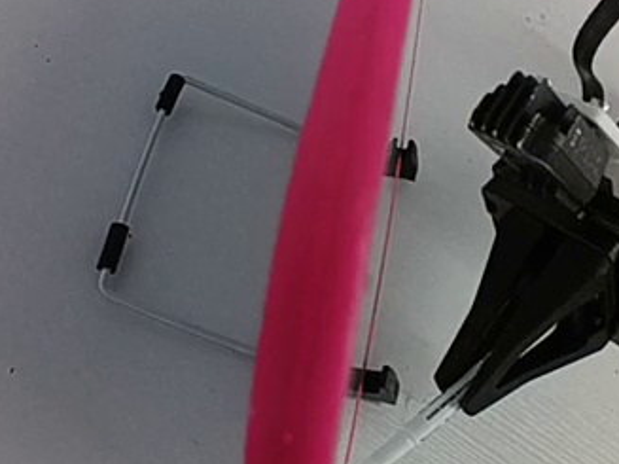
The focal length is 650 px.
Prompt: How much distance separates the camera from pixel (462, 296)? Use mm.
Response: Looks like 407 mm.

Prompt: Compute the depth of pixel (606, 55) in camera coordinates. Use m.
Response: About 0.607 m.

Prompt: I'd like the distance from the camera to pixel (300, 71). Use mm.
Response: The depth is 453 mm.

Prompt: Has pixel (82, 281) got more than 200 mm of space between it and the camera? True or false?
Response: true

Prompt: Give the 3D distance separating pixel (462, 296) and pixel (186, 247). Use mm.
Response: Somewhere around 177 mm.

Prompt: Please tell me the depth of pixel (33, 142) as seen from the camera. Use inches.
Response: 14.2 in or so.

